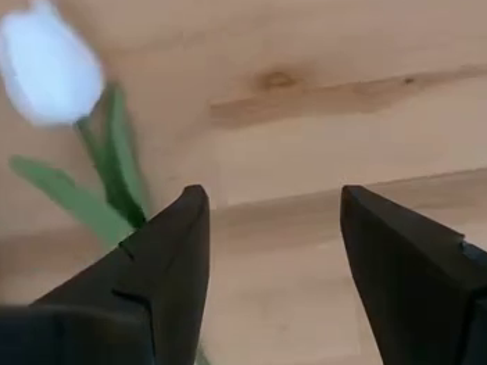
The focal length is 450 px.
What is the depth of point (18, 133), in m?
0.195
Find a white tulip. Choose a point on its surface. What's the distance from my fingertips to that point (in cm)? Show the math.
Where the fingertips would meet: pixel (273, 209), depth: about 11.0 cm
White tulip: pixel (47, 61), depth: about 16.8 cm
Ahead = object depth - fingertip depth = 16.8 - 11.0 = 5.8 cm
Right of the fingertips: about -7.9 cm
Down from the fingertips: about -4.5 cm
Total distance = sqrt(ahead^2 + right^2 + down^2) = sqrt(5.8^2 + (-7.9)^2 + (-4.5)^2) = 10.8 cm
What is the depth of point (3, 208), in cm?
20.5
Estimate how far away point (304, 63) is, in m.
0.186
